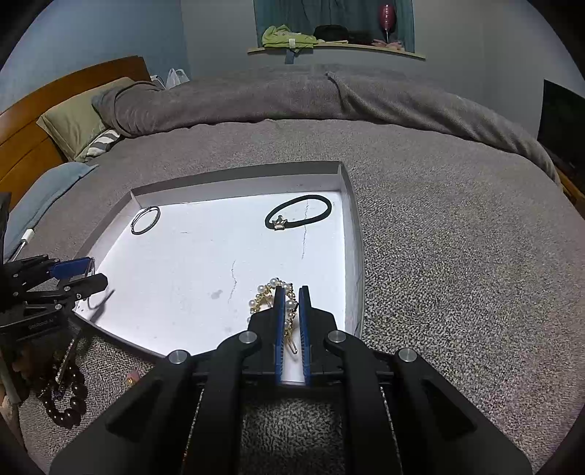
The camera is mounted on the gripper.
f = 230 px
- is the spot at 303,173 more distant from the lens than the spot at 383,176
Return JSON.
- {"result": false}
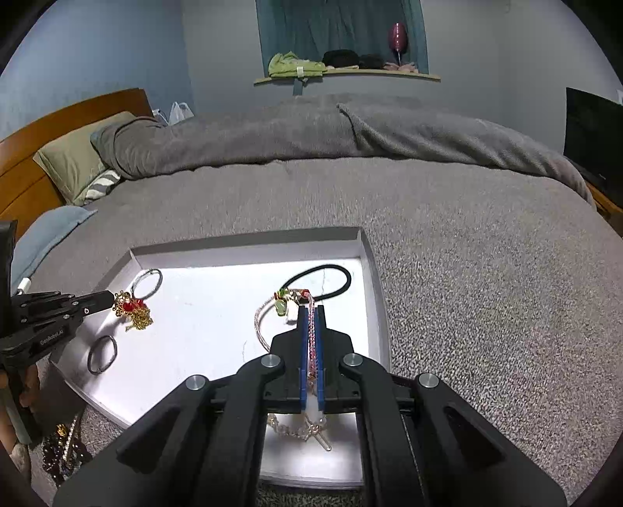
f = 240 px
- is the spot at 260,263 more distant from the lens than the spot at 293,421
Return JSON.
- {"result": true}
